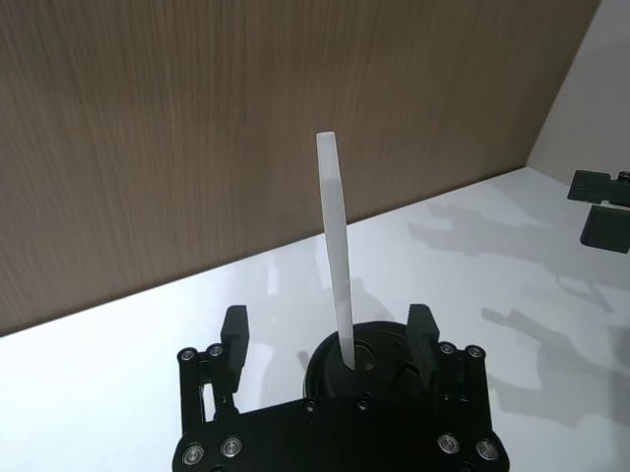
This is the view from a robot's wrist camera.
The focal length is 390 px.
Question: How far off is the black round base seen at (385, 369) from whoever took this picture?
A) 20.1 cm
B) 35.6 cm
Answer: A

